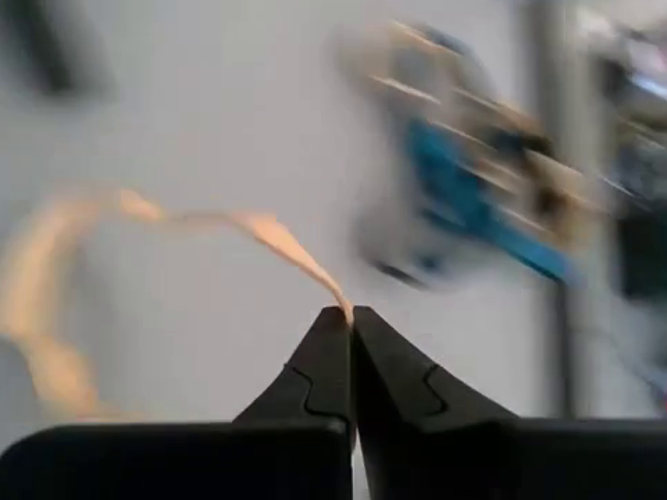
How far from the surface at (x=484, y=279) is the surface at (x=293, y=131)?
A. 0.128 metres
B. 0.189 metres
B
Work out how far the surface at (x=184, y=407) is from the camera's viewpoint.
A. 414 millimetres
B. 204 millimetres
B
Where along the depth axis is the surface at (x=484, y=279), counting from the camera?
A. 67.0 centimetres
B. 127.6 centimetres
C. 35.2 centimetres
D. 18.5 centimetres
C
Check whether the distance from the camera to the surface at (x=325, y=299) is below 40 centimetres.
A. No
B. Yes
B
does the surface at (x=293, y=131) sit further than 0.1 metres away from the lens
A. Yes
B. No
A
